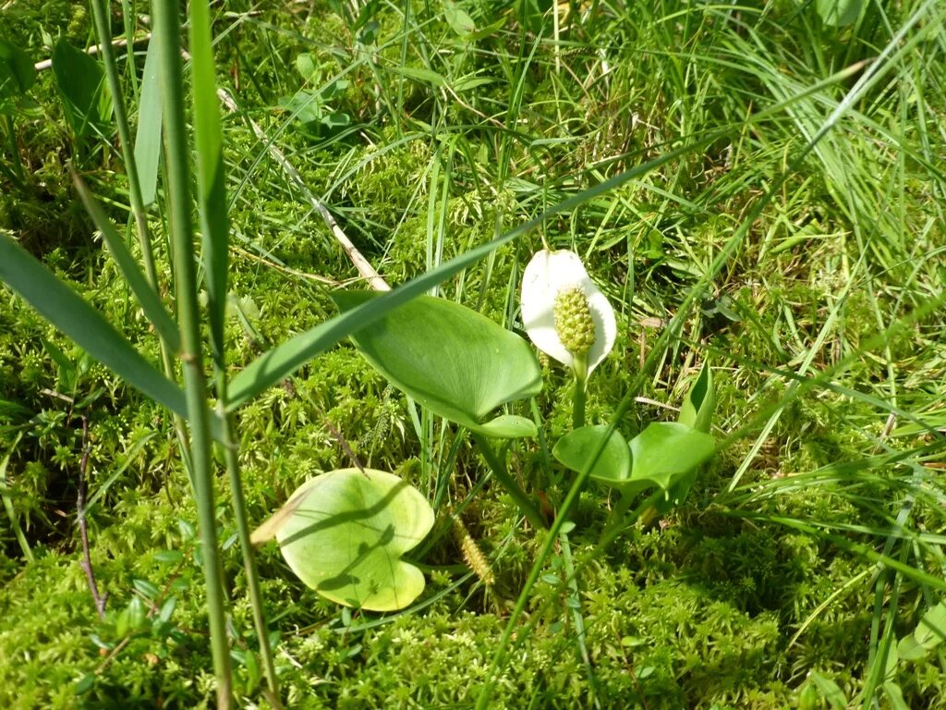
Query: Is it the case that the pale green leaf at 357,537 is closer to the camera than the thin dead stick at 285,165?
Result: yep
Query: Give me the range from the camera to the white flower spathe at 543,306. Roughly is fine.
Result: Estimated at 27 inches.
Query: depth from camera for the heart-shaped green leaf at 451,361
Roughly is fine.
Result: 25 inches, roughly.
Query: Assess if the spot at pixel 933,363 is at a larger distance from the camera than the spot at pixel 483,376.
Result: yep
